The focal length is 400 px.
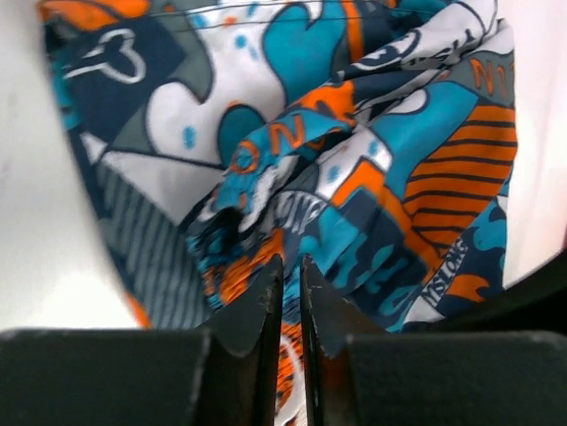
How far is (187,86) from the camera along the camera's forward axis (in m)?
0.17

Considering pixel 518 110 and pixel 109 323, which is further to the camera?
pixel 518 110

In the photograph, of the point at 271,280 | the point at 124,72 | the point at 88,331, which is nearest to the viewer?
the point at 88,331

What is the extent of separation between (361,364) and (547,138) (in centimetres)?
41.7

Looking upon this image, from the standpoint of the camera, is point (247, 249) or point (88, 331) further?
point (247, 249)

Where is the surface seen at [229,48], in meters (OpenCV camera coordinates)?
(-0.024, -0.071, 0.171)

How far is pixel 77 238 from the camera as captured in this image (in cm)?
16.3

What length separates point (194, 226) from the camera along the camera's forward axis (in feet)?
0.55

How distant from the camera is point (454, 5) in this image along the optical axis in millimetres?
193

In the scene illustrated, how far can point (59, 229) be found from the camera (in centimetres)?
15.9

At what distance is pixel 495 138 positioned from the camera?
201 millimetres

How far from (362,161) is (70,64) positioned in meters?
0.12

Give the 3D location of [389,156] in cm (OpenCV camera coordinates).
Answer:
(4.9, -2.6, 18.1)

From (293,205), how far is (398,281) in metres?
0.10

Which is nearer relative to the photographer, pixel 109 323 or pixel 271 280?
pixel 271 280

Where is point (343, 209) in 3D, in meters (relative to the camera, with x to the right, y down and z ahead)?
(0.027, -0.001, 0.176)

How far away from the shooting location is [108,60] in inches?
5.90

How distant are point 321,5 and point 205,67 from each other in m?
0.07

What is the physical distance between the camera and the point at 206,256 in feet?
0.57

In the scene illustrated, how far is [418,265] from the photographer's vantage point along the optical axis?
0.23 m

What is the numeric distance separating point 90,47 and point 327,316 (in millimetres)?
131

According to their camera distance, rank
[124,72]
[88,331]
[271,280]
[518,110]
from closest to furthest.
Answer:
[88,331] → [271,280] → [124,72] → [518,110]

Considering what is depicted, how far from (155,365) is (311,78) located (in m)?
0.18
